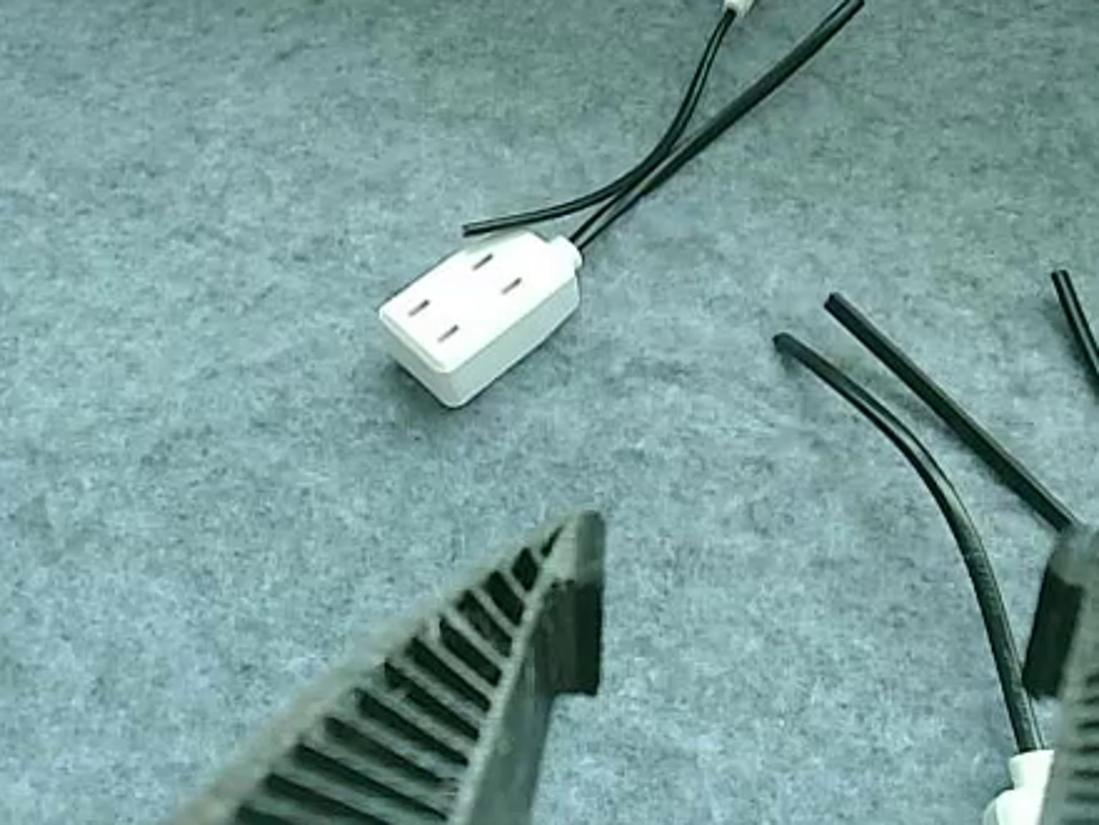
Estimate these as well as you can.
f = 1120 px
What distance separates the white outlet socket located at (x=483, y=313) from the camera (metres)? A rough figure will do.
0.30 metres
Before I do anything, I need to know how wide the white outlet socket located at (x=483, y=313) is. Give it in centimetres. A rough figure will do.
3 centimetres
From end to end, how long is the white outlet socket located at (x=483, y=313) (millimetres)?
56 millimetres
